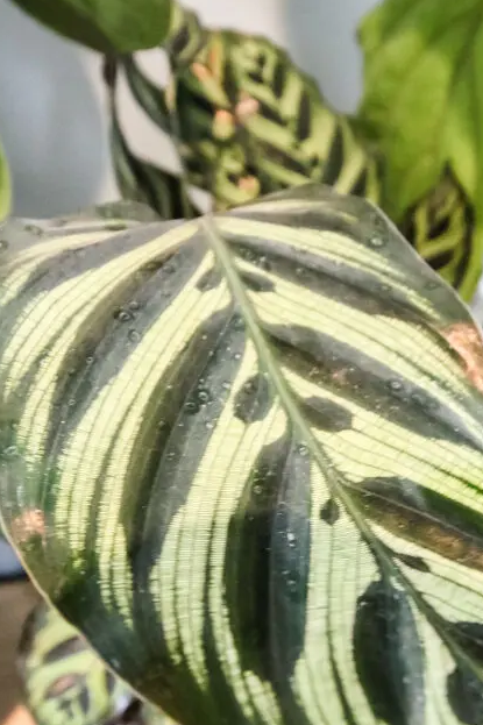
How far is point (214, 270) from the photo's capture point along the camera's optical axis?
299 millimetres

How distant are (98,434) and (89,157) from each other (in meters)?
0.44

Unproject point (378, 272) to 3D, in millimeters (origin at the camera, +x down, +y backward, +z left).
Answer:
(-30, -302, -47)

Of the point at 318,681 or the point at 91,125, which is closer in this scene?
the point at 318,681

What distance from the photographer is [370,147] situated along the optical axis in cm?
46

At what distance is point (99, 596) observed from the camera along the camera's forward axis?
0.77 ft

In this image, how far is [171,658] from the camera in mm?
230

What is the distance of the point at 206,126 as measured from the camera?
43 cm

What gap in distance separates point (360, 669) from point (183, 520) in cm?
6

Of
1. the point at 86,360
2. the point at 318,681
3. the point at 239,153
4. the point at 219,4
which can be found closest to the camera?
the point at 318,681

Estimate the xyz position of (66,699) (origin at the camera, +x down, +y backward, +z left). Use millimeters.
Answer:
(167, -444, 86)

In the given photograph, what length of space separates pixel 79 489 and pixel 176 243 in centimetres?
10

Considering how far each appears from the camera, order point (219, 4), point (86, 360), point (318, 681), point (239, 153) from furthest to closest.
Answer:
point (219, 4) > point (239, 153) > point (86, 360) > point (318, 681)

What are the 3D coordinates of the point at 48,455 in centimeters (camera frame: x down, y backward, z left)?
(3, -25, 5)

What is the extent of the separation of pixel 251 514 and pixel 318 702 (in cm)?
5

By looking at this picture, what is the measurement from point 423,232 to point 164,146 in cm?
29

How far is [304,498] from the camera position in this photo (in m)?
0.24

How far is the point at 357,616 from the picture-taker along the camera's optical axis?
0.23 meters

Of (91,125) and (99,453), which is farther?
(91,125)

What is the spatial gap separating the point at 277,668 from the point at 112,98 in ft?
1.07

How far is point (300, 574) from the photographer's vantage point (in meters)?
0.23

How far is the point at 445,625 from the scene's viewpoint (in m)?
0.23

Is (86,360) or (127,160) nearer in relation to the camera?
(86,360)
